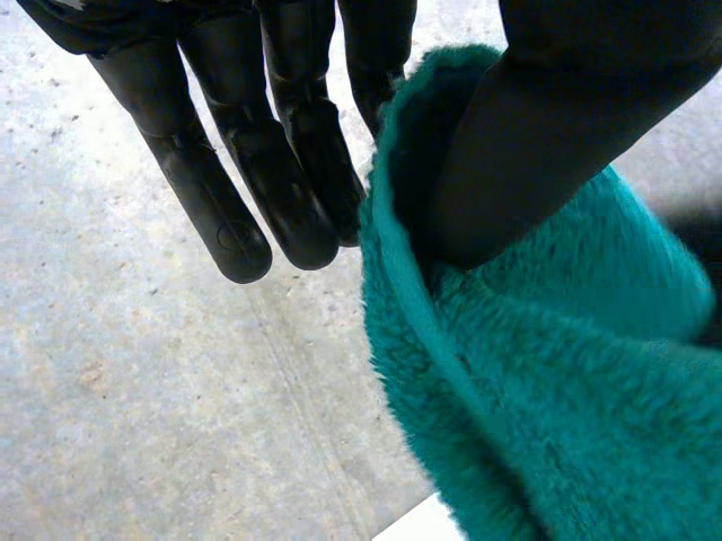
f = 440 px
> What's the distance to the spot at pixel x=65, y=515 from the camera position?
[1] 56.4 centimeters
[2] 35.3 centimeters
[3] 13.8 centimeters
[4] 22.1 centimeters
[1]
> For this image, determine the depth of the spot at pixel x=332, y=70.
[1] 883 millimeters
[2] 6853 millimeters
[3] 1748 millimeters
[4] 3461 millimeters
[1]
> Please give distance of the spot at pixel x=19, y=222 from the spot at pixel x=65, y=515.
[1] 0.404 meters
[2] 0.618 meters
[1]
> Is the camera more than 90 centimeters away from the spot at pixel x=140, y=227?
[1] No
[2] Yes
[1]
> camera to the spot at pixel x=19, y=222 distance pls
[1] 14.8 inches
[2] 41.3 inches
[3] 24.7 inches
[3]
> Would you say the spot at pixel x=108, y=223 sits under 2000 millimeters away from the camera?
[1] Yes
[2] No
[1]
